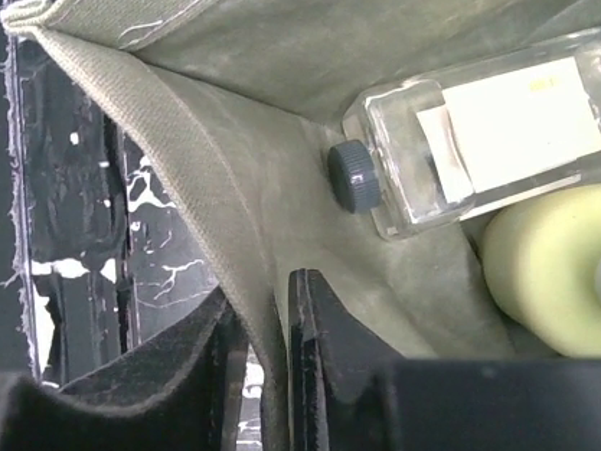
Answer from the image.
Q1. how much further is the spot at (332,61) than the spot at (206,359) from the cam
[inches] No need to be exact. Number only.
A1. 5

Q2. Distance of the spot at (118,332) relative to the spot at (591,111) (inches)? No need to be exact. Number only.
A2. 12

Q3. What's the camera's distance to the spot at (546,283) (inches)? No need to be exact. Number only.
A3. 9

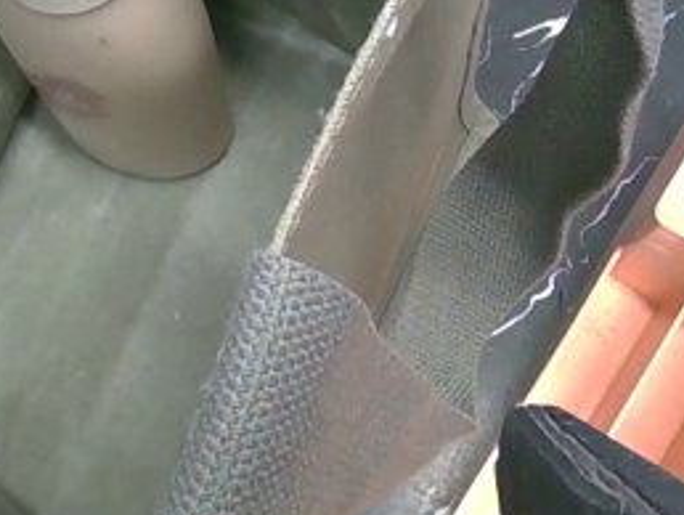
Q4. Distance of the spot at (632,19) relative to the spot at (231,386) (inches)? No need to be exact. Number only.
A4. 4

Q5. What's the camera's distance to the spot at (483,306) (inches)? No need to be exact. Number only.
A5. 12

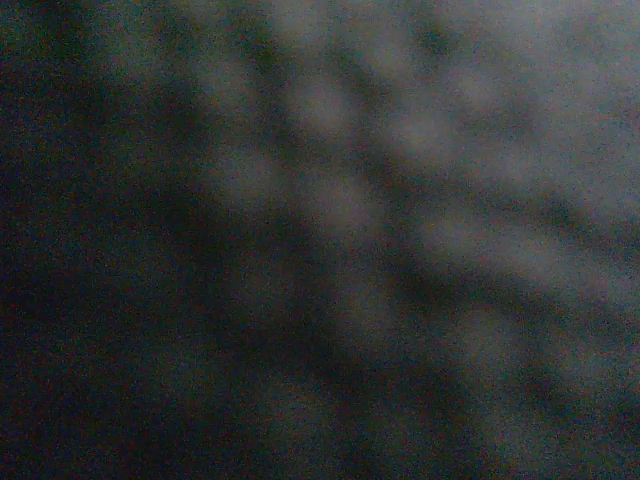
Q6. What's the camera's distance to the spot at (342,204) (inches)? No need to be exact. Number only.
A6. 1

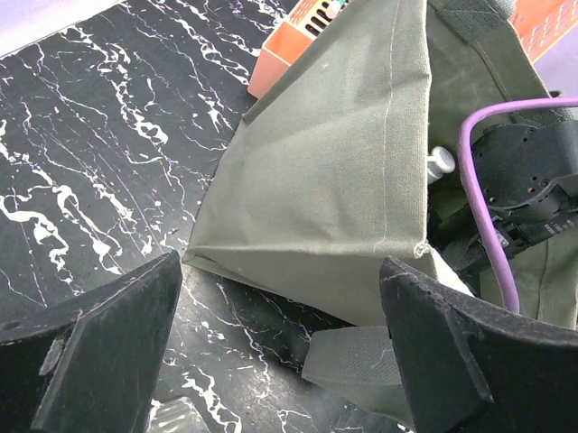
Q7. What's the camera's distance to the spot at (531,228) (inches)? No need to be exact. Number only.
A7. 11

